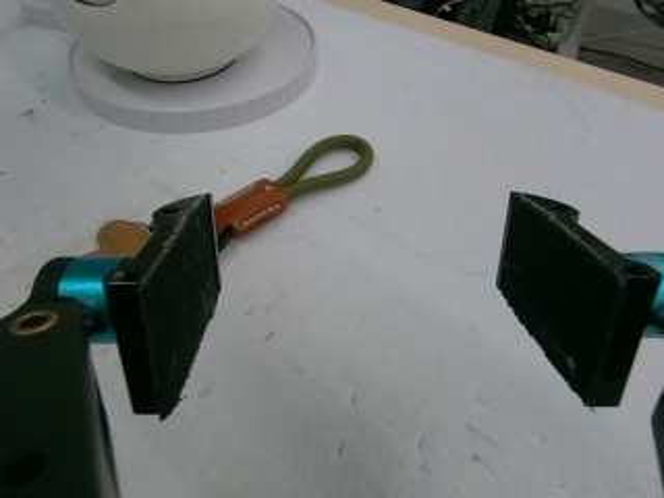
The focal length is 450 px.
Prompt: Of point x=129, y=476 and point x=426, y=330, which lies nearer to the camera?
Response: point x=129, y=476

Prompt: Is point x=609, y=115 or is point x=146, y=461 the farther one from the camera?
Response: point x=609, y=115

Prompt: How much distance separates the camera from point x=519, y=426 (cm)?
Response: approximately 16.4 cm

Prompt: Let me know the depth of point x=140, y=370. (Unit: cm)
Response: approximately 7.5 cm

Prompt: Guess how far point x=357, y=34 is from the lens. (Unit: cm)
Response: approximately 35.3 cm

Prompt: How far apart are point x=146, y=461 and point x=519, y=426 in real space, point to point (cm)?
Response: approximately 13.2 cm

